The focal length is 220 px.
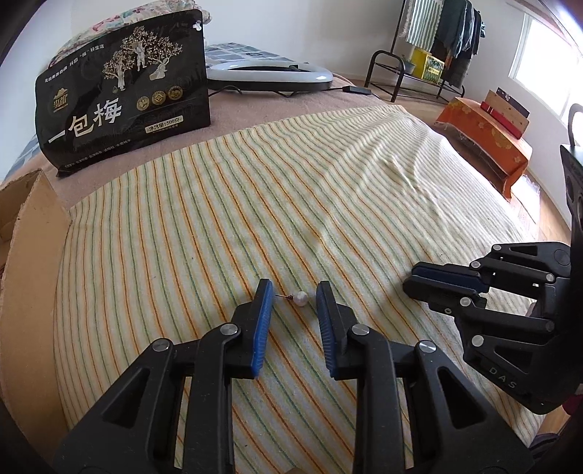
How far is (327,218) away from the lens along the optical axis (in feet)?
0.529

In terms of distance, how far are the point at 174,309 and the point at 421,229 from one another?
191 mm

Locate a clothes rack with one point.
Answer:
(430, 47)

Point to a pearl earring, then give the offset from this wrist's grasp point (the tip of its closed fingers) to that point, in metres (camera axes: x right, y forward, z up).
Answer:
[301,298], offset (0.005, -0.010, -0.003)

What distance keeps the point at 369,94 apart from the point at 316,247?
415 millimetres

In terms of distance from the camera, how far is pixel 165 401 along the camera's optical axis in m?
0.044

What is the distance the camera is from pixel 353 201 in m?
0.177

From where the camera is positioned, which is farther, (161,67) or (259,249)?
(161,67)

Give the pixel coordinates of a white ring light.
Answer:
[270,75]

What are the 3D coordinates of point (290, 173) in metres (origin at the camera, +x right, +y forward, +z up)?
(-0.002, 0.185, 0.047)

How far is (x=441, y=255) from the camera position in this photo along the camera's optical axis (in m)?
0.156

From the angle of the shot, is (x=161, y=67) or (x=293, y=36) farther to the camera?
(x=293, y=36)

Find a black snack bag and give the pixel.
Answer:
(124,109)

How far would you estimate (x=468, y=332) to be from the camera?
0.083m

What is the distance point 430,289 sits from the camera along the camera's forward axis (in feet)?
0.393

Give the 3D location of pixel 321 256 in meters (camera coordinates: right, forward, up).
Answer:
(0.019, 0.142, -0.017)

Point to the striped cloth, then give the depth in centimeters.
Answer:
[255, 204], 16.2 centimeters

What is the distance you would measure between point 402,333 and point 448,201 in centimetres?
16.4

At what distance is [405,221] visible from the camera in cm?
17.1

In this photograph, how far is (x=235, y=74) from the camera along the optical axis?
284mm

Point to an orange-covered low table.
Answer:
[485, 135]

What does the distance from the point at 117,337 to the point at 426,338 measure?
0.193 metres

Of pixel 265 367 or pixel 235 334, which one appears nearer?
pixel 235 334
